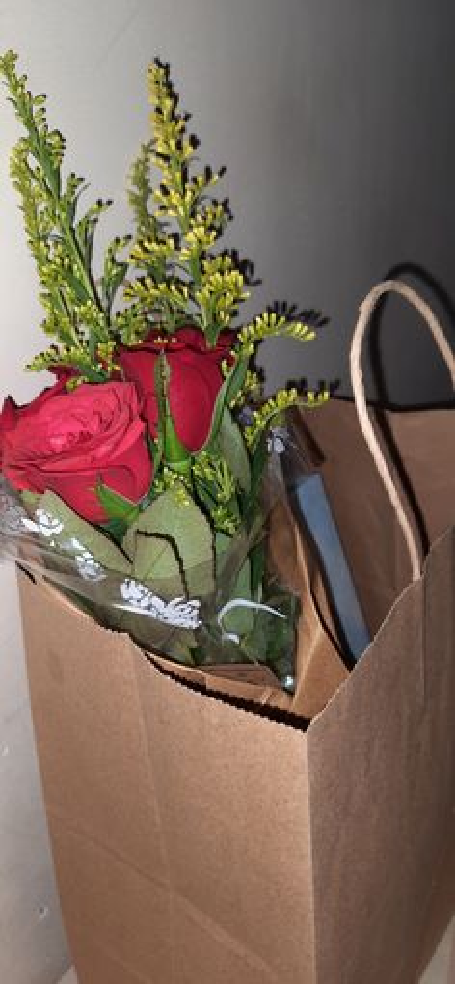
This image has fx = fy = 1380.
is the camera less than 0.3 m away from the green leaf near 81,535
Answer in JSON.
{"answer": false}
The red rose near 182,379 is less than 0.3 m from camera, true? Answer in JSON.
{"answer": false}
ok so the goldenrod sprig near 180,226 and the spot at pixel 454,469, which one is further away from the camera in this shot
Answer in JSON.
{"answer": "spot at pixel 454,469"}
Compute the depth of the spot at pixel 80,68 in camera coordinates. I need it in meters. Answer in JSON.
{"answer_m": 0.73}
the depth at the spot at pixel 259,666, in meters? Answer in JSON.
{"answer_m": 0.71}
